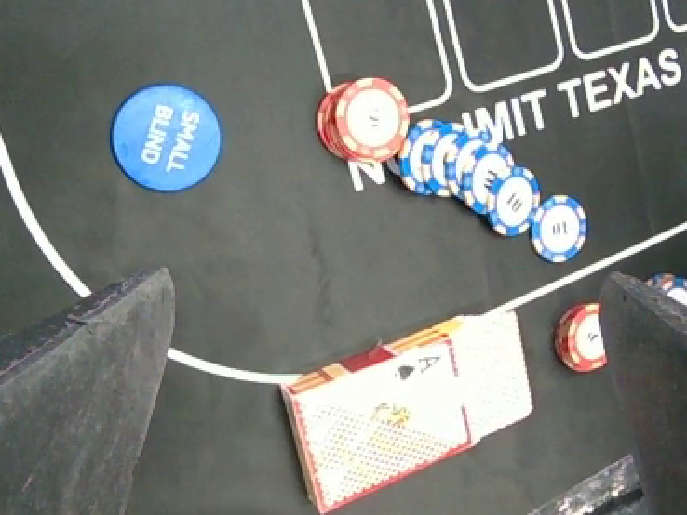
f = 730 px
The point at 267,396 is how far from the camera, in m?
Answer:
0.379 m.
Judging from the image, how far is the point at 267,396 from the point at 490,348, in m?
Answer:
0.123 m.
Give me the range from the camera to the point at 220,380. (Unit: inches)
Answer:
14.5 in.
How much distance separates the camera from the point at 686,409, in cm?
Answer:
10.7 cm.
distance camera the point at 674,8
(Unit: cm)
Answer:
44.4 cm.
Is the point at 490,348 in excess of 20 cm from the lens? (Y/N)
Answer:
Y.
